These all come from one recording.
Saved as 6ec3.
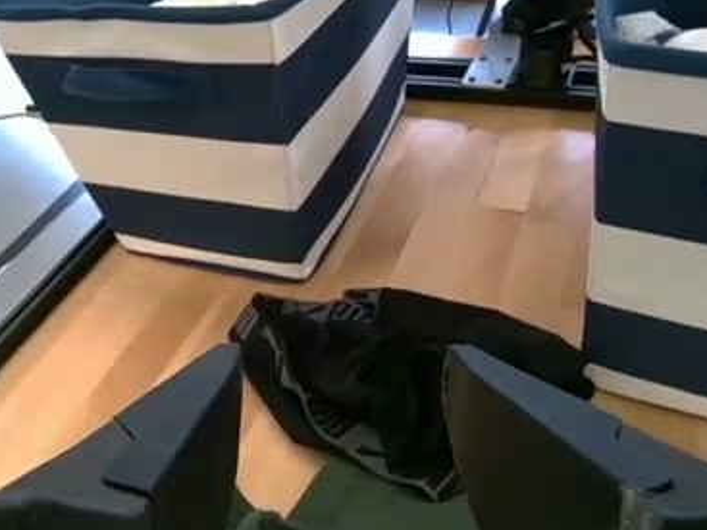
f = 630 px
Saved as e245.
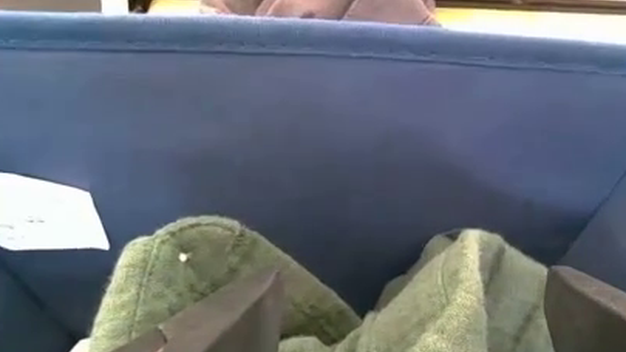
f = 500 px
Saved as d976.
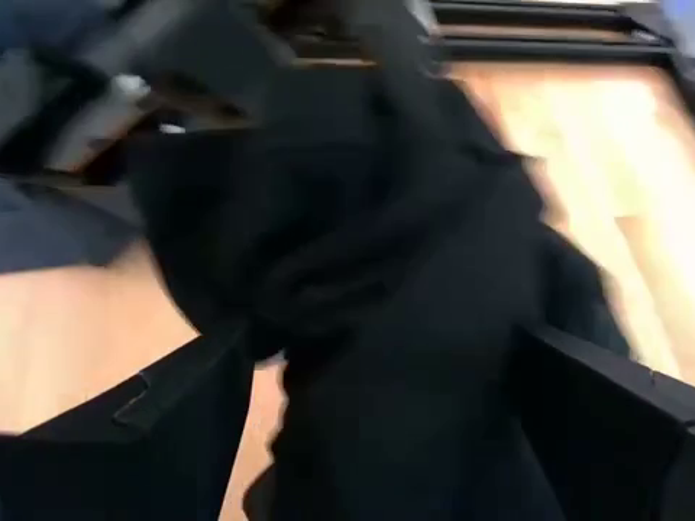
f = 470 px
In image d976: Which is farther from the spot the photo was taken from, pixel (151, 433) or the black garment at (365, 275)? The black garment at (365, 275)
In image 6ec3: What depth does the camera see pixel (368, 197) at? Approx. 26.4 in
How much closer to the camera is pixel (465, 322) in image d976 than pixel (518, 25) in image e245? 20.0 in
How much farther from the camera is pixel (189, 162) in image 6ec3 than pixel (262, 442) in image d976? 7.7 in
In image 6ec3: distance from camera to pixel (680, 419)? Approx. 17.7 in
